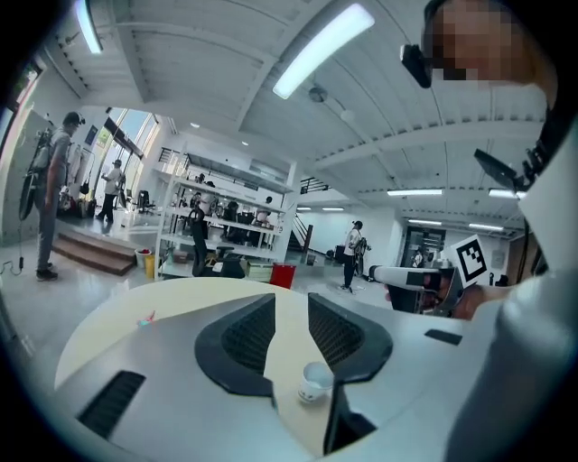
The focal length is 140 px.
Pixel (307, 118) has a depth from the camera of 5.9 feet.
The depth of pixel (247, 125) is 7.2 feet.
The distance from the camera to pixel (375, 225) is 15.0 feet.
From the viewpoint of this photo, pixel (314, 245) is 19.8 feet away.
From the lens, pixel (323, 284) is about 10.5 feet away.
The estimated depth of pixel (395, 185) from the camera is 9.7 feet.
Pixel (406, 165) appears at a camera distance of 6.8 feet.
